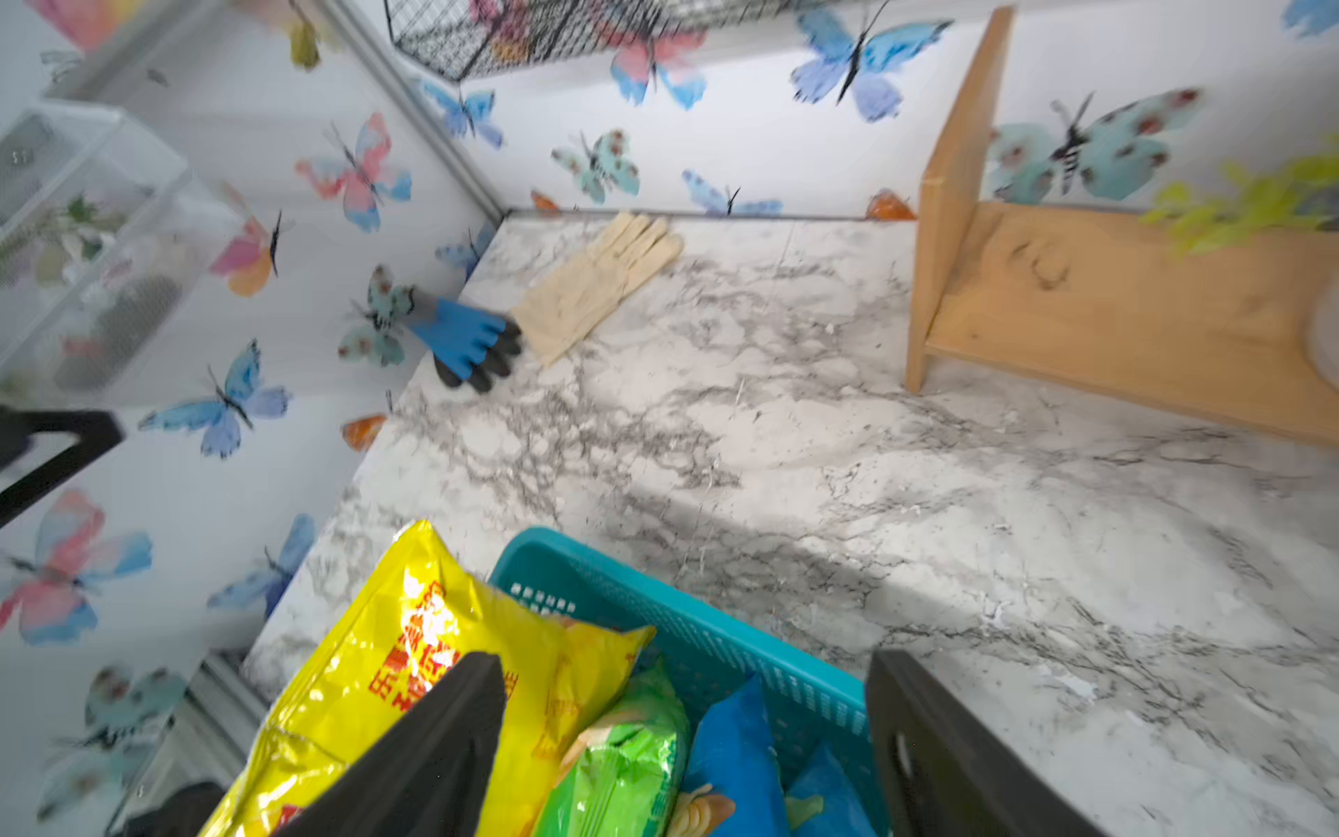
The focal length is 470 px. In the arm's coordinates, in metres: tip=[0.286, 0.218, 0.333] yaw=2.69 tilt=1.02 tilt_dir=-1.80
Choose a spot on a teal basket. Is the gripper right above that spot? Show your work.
Teal basket: at (551, 570)
Where the gripper would land: (811, 698)
Gap right in the image ~ -0.204 m
Gap up in the image ~ 0.089 m
Image right, in the arm's axes = (cos(yaw), sin(yaw)) = (cos(2.69), sin(2.69)) = (-0.900, 0.436)
Image up, in the arm's axes = (-sin(yaw), cos(yaw)) = (-0.436, -0.900)
Move = gap right * image right + gap up * image up = -0.204 * (-0.900, 0.436) + 0.089 * (-0.436, -0.900) = (0.145, -0.169) m
Target = tip + move = (0.286, 0.218) + (0.145, -0.169) = (0.431, 0.049) m
Distance to move = sqrt(0.145**2 + (-0.169)**2) = 0.223 m
Lined up (within 0.02 m)? 0.223 >= 0.02, so no
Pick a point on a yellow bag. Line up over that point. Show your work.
Yellow bag: at (425, 614)
Where the gripper would land: (811, 698)
Gap right in the image ~ -0.139 m
Gap up in the image ~ 0.027 m
Image right, in the arm's axes = (cos(yaw), sin(yaw)) = (cos(2.69), sin(2.69)) = (-0.900, 0.436)
Image up, in the arm's axes = (-sin(yaw), cos(yaw)) = (-0.436, -0.900)
Move = gap right * image right + gap up * image up = -0.139 * (-0.900, 0.436) + 0.027 * (-0.436, -0.900) = (0.113, -0.085) m
Target = tip + move = (0.286, 0.218) + (0.113, -0.085) = (0.399, 0.133) m
Distance to move = sqrt(0.113**2 + (-0.085)**2) = 0.141 m
Already lined up (within 0.02 m)? 0.141 >= 0.02, so no
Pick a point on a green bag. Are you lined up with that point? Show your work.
Green bag: at (621, 774)
Where the gripper would land: (811, 698)
Gap right in the image ~ -0.075 m
Gap up in the image ~ -0.030 m
Image right, in the arm's axes = (cos(yaw), sin(yaw)) = (cos(2.69), sin(2.69)) = (-0.900, 0.436)
Image up, in the arm's axes = (-sin(yaw), cos(yaw)) = (-0.436, -0.900)
Move = gap right * image right + gap up * image up = -0.075 * (-0.900, 0.436) + (-0.030) * (-0.436, -0.900) = (0.081, -0.006) m
Target = tip + move = (0.286, 0.218) + (0.081, -0.006) = (0.367, 0.212) m
Distance to move = sqrt(0.081**2 + (-0.006)**2) = 0.081 m
Lined up (within 0.02 m)? 0.081 >= 0.02, so no
